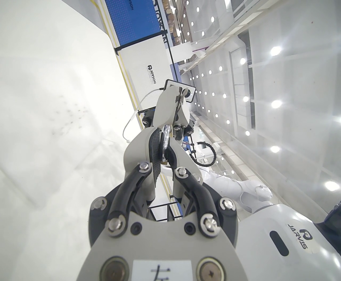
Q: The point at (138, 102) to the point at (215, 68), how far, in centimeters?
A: 961.0
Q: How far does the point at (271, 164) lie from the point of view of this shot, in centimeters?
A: 774.0
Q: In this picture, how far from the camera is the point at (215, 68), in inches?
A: 392.8
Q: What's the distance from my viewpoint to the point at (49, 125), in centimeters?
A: 20.8
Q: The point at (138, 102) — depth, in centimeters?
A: 307.0
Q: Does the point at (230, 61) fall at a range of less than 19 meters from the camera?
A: yes
